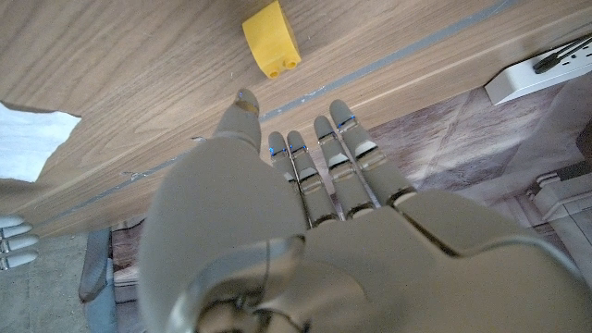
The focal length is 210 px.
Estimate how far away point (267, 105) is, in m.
0.282
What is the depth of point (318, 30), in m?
0.187
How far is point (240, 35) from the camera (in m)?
0.169
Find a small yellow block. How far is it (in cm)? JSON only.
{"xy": [265, 27], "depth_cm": 15.0}
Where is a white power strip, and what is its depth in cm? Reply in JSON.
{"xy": [516, 82], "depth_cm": 36.8}
